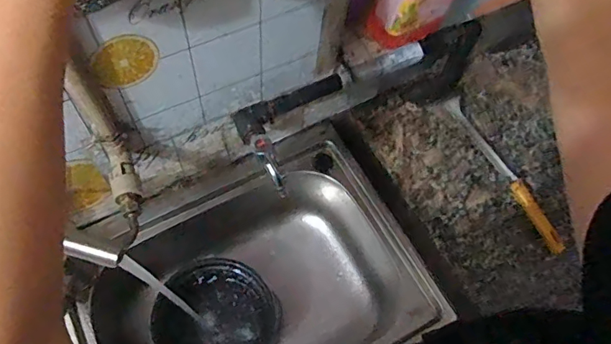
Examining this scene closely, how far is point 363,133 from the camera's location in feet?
2.707

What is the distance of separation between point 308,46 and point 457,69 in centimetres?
34.4

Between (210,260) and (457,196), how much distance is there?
44.4cm

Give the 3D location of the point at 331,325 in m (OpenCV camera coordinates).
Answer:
(0.046, 0.271, 0.813)

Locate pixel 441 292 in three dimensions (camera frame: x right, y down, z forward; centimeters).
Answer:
(20.4, 18.1, 70.7)

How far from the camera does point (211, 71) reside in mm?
587

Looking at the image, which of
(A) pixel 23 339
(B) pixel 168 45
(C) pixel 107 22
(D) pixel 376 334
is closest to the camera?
(A) pixel 23 339

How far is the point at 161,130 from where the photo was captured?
2.079ft

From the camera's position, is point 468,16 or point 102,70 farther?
point 468,16

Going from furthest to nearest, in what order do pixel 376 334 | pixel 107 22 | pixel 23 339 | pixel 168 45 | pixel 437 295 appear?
pixel 376 334 → pixel 437 295 → pixel 168 45 → pixel 107 22 → pixel 23 339

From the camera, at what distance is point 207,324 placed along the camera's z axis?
804 millimetres

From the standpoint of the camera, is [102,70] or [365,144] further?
[365,144]

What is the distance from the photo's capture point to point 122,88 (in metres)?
0.528

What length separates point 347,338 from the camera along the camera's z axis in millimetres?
800

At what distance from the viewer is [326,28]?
0.633 m

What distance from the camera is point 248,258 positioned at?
92.8cm

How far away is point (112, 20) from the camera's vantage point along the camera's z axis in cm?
45.4

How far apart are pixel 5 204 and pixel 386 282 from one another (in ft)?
2.213

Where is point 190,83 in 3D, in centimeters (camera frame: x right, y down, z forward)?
(-14.5, -11.2, 58.4)

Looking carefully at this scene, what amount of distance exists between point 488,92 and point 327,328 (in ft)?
1.689

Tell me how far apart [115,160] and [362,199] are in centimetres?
39.7

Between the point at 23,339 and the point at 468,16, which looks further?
the point at 468,16

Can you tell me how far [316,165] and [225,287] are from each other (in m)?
0.279
